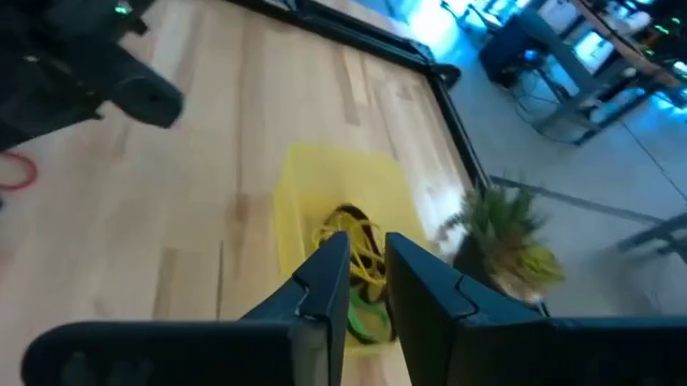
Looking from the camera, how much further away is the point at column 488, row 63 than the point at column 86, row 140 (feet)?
Behind the point at column 86, row 140, at a greater camera distance, sits the point at column 488, row 63, by 9.9 ft.
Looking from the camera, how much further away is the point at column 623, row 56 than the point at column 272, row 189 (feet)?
Behind the point at column 272, row 189, at a greater camera distance, sits the point at column 623, row 56, by 7.5 ft.
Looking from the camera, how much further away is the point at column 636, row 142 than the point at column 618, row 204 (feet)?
Behind the point at column 618, row 204, at a greater camera distance, sits the point at column 636, row 142, by 3.6 ft.
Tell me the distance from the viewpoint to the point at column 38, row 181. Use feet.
The point at column 38, row 181 has a depth from the camera of 0.9 ft.
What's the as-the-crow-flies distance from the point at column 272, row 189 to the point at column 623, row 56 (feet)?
Measured point to point, the point at column 272, row 189 and the point at column 623, row 56 are 11.0 ft apart.
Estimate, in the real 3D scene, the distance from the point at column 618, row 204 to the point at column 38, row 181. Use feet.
The distance separating the point at column 618, row 204 and the point at column 38, row 181 is roughly 12.1 ft.
